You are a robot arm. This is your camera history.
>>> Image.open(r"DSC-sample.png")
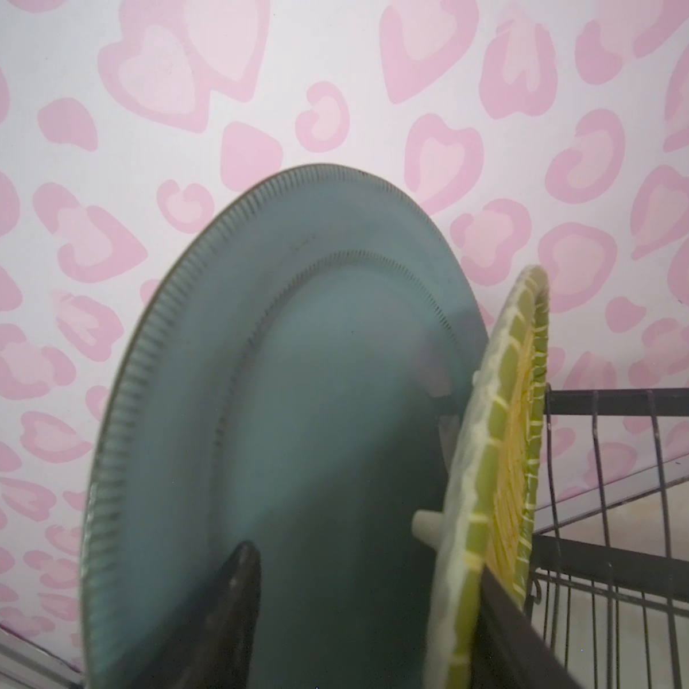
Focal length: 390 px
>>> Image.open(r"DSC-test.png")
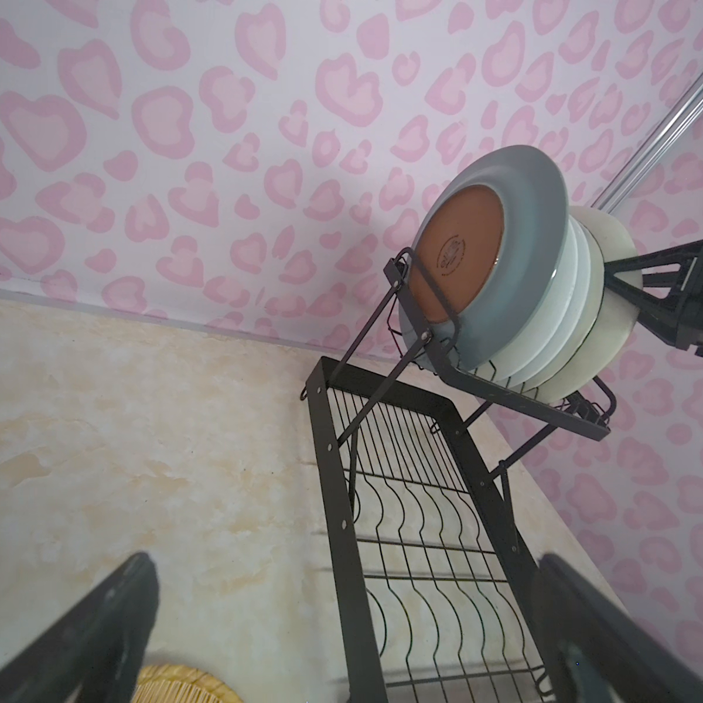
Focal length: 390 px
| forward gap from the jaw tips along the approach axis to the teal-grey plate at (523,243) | 0.266 m |
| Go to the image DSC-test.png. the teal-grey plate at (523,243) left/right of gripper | Right |
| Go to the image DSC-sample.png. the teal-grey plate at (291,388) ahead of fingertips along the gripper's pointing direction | 0.044 m |
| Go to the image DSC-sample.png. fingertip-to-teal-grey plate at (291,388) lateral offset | 0.018 m left |
